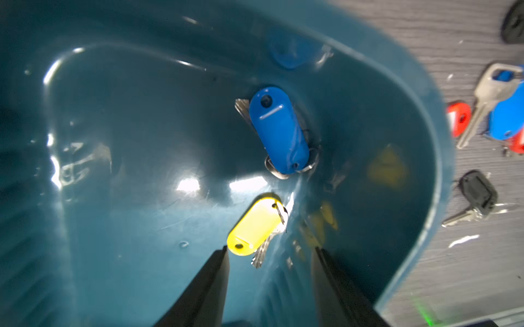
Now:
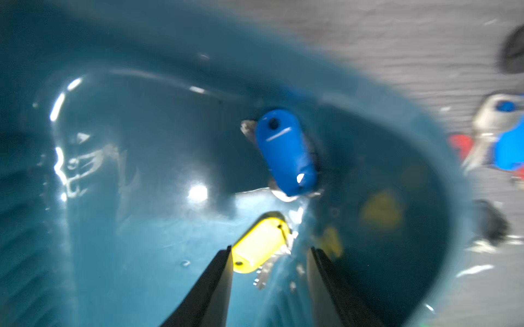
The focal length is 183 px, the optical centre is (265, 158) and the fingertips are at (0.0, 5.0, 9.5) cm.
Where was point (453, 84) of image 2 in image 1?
[458, 51]
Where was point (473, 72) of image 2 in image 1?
[476, 40]
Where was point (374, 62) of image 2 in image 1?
[388, 23]
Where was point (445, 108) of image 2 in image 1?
[449, 75]
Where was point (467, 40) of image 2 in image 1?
[474, 6]
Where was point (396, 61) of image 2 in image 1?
[409, 24]
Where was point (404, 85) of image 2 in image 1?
[415, 49]
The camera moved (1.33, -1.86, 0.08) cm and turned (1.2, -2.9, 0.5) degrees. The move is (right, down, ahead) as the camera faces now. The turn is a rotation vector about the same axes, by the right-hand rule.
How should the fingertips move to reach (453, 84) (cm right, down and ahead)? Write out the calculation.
In image 1: (458, 51)
Lens distortion: small
Without the rotation = (458, 51) rotated by (-1.2, 2.9, -0.5) degrees = (475, 48)
Disparity in y = 48 − 84 = -36 px
Pixels from centre = 48 − 158 = -110 px
Depth = (focal length × move down − pixels from centre × move ahead) ÷ disparity = (183 × (-1.86) − (-110) × 0.08) ÷ (-36) = (-340.38 − (-8.8)) ÷ (-36) = -331.58 ÷ (-36) = 9.2 cm
Right of the camera ≈ 9.4 cm
Down from the camera ≈ -3.5 cm
From the fingertips = (right, down, depth) − fingertips = (9.4, -3.5, 9.2) − (0.0, 5.0, 9.5) = (9.4, -8.5, -0.3) cm
Between the fingers? no
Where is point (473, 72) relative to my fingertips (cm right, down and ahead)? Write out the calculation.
In image 1: (476, 40)
Lens distortion: small
Without the rotation = (476, 40) rotated by (-1.2, 2.9, -0.5) degrees = (495, 36)
Disparity in y = 36 − 72 = -36 px
Pixels from centre = 36 − 158 = -122 px
Depth = (focal length × move down − pixels from centre × move ahead) ÷ disparity = (183 × (-1.86) − (-122) × 0.08) ÷ (-36) = (-340.38 − (-9.76)) ÷ (-36) = -330.62 ÷ (-36) = 9.2 cm
Right of the camera ≈ 10.5 cm
Down from the camera ≈ -4.0 cm
From the fingertips = (right, down, depth) − fingertips = (10.5, -4.0, 9.2) − (0.0, 5.0, 9.5) = (10.5, -9.0, -0.3) cm
Between the fingers? no
